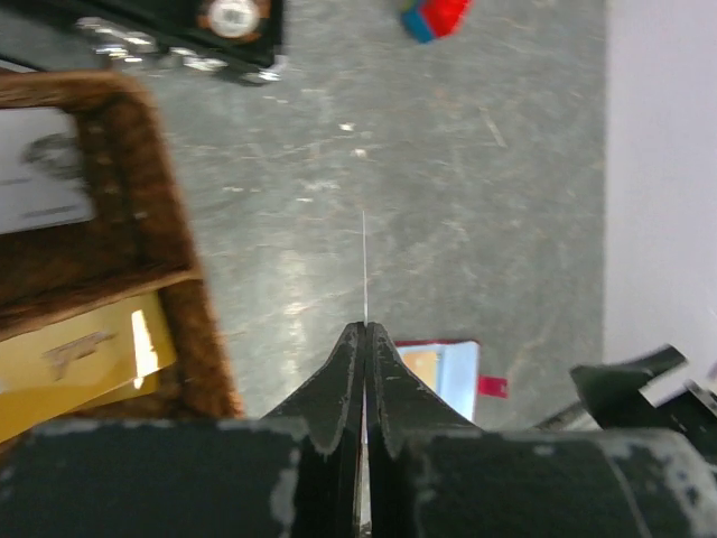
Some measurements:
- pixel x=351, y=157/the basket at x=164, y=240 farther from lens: Pixel x=351, y=157.
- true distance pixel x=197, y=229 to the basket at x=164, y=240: 6.1cm.
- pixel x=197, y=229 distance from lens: 31.9cm.
